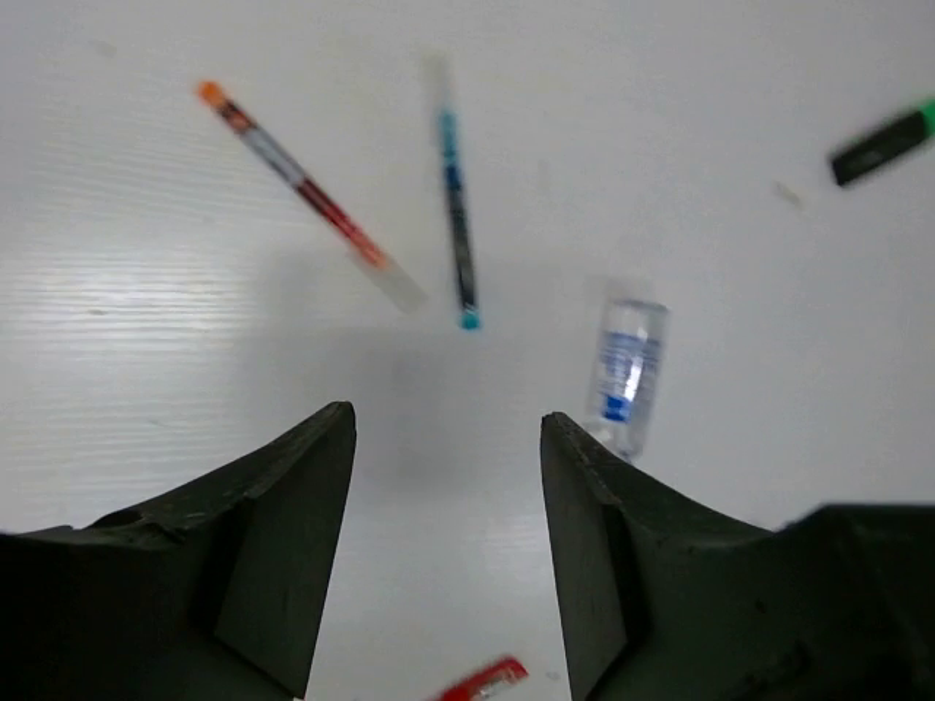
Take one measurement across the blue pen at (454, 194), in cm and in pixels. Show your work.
Actual size ≈ 14.2 cm
Opposite edges: (437, 55), (472, 329)
Apparent size = √((472 - 437)² + (329 - 55)²) = 276 px
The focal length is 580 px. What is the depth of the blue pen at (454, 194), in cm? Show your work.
Depth = focal length · actual size / apparent size = 580 · 14.2 / 276 = 29.8 cm
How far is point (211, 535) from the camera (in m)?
0.069
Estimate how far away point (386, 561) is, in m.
0.307
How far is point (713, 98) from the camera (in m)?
0.347
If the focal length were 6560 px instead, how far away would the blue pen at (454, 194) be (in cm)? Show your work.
Depth = focal length · actual size / apparent size = 6560 · 14.2 / 276 = 337.5 cm
